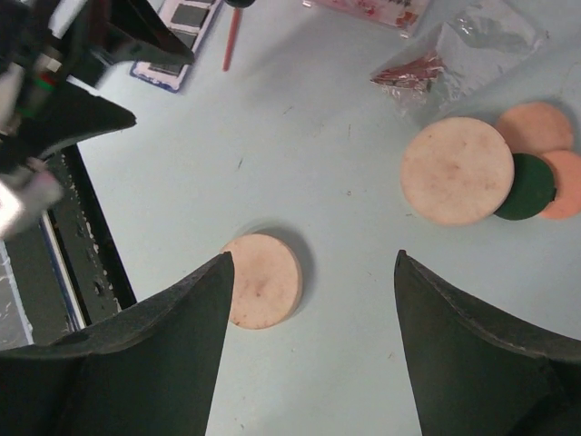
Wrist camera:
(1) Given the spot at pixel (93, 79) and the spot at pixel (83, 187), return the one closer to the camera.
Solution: The spot at pixel (93, 79)
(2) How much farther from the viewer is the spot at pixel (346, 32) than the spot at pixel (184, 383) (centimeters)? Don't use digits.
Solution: Twenty-eight centimetres
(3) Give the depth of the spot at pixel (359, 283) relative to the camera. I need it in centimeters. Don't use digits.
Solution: Thirty-four centimetres
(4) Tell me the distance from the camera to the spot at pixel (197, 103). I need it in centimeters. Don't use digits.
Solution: Forty-two centimetres
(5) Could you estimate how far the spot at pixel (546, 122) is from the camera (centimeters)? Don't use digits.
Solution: Twenty-nine centimetres
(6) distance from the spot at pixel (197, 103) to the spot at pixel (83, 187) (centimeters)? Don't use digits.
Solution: Seventeen centimetres
